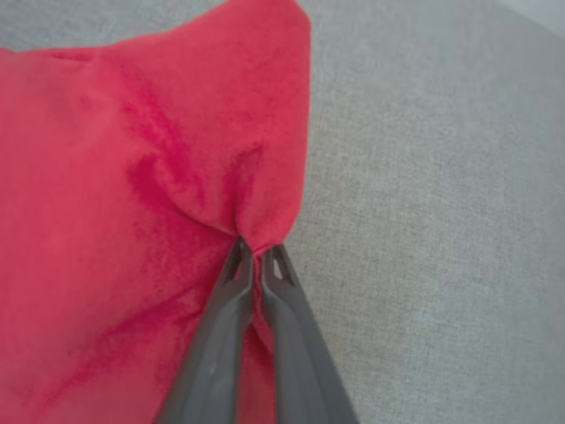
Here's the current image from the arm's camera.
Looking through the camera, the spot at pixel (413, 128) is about 7.4 inches away.
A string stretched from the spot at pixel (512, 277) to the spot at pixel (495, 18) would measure 8.3 inches.
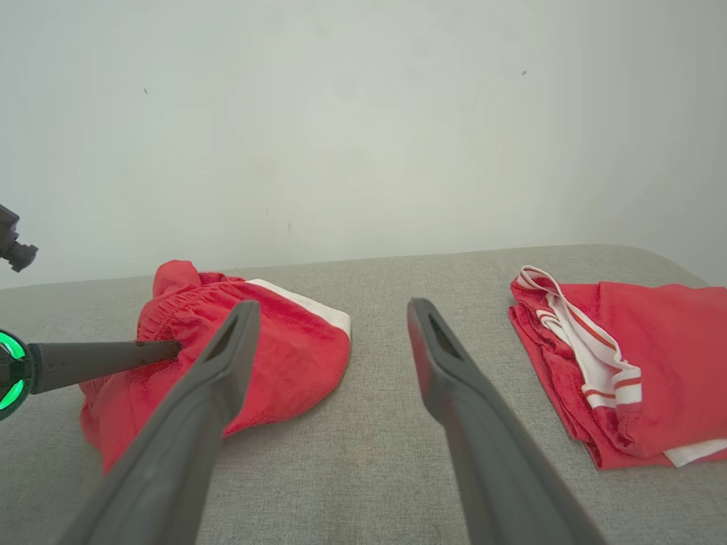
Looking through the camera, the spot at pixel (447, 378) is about 3.3 inches away.
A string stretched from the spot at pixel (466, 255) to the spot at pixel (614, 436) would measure 11.6 inches.
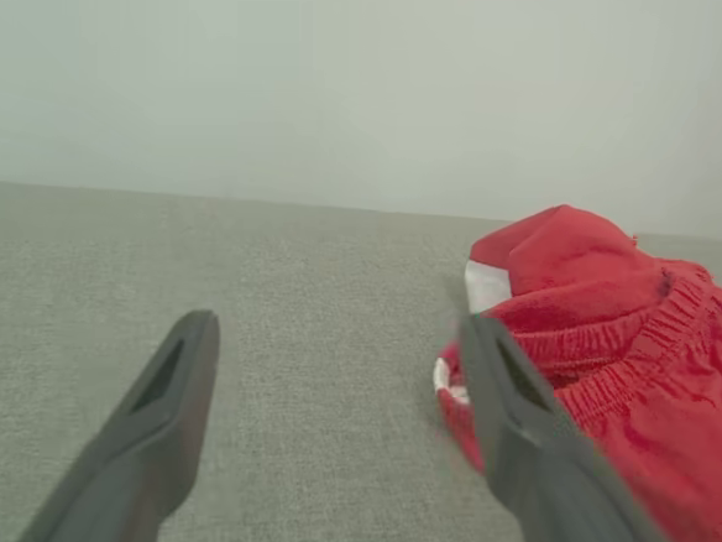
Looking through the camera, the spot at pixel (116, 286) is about 11.7 inches away.
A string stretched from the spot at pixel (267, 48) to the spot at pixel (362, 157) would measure 5.8 inches.
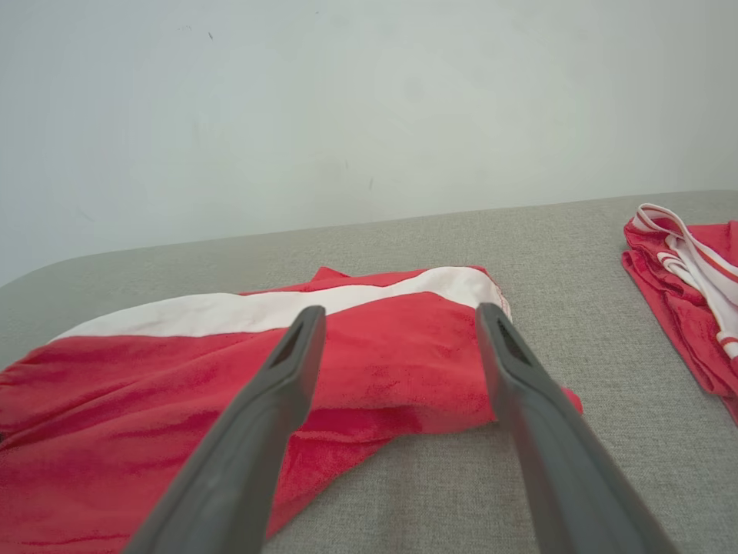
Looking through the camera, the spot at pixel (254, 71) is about 23.4 inches away.
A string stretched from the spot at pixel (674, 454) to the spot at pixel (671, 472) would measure 0.4 inches.
